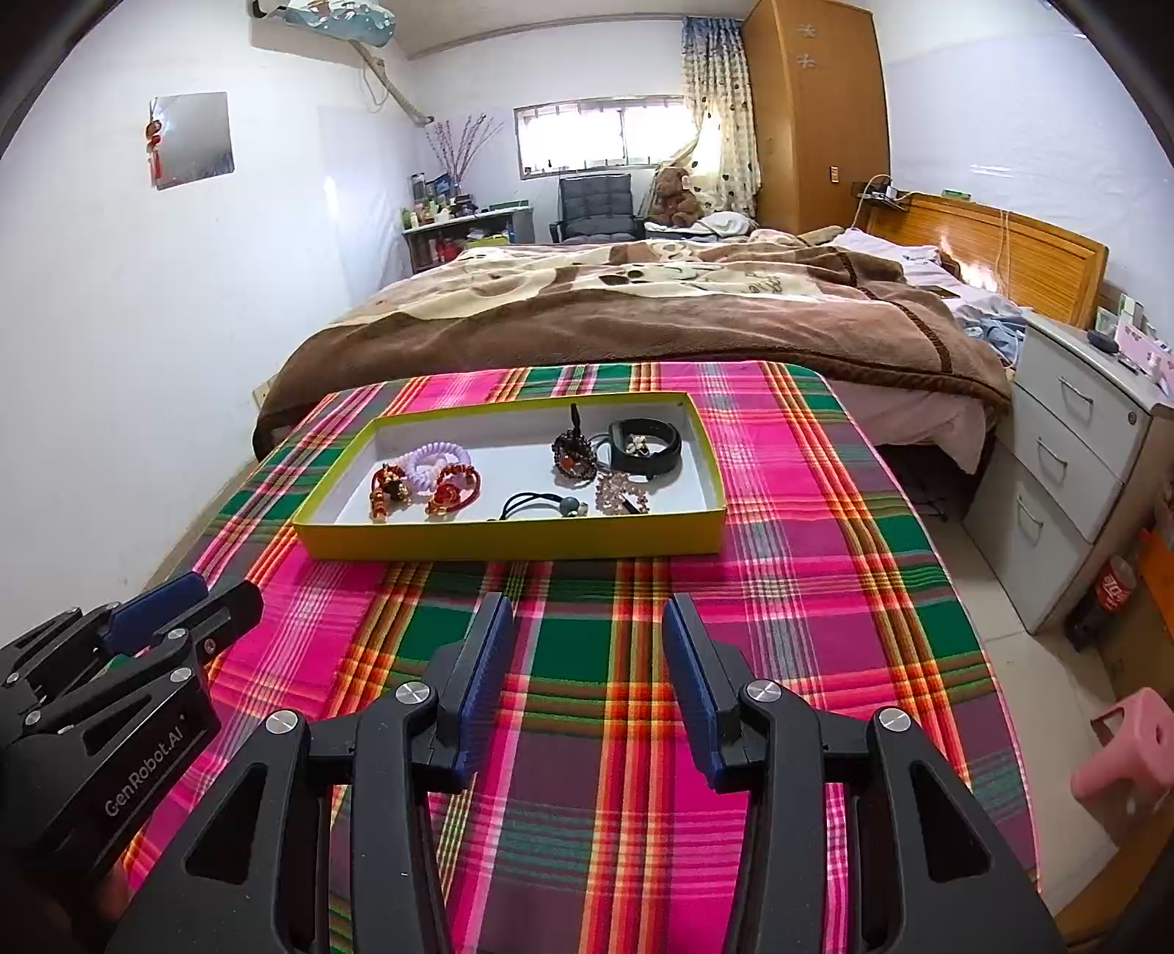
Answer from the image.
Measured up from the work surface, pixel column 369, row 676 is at 0.000m.
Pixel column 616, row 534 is 0.021m above the work surface.
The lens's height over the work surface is 0.190m.
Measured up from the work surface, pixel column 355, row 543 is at 0.018m.
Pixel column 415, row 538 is 0.022m above the work surface.
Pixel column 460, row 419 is 0.021m above the work surface.
